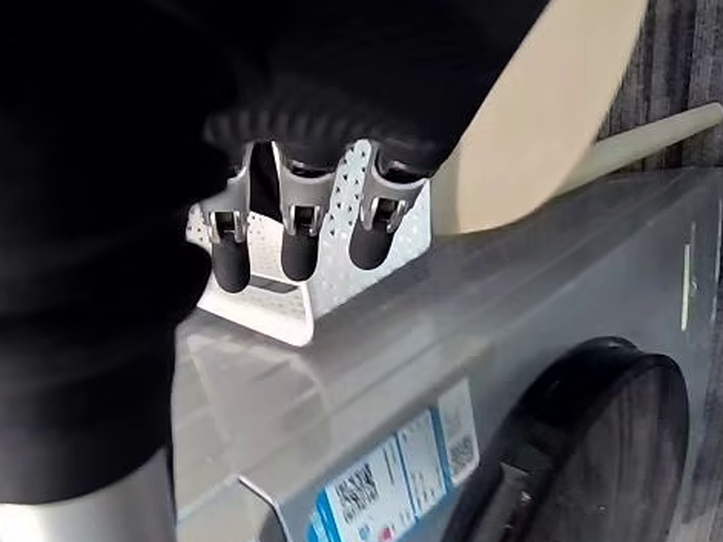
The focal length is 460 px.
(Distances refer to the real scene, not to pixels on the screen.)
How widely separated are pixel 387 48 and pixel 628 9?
0.740ft

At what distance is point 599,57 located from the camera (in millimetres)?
251

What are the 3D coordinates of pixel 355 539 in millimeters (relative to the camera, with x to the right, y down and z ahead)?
(-2, 136, 223)

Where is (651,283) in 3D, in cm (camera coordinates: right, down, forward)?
(25.8, 1.3, 45.4)

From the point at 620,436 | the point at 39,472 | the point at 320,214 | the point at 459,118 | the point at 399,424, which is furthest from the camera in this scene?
the point at 620,436

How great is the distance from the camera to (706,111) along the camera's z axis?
0.537 metres

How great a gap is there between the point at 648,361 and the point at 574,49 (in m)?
0.269

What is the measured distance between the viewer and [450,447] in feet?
0.897

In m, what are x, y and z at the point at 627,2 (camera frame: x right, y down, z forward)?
(0.117, -0.119, 0.238)

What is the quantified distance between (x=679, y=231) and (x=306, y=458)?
1.414 feet

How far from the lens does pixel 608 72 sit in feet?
0.824

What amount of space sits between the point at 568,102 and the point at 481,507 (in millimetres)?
240

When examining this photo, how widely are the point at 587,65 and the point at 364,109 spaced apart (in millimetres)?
225

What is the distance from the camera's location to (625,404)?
1.232 feet

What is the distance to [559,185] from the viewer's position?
0.282 meters

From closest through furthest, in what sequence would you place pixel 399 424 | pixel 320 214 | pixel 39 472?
pixel 39 472
pixel 320 214
pixel 399 424

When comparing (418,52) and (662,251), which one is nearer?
(418,52)

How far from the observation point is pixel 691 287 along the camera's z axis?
0.528 m

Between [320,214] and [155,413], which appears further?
[320,214]

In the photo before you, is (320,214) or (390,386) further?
(390,386)

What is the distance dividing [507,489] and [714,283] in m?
0.437

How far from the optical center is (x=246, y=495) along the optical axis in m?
0.228

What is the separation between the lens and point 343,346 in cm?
34.6
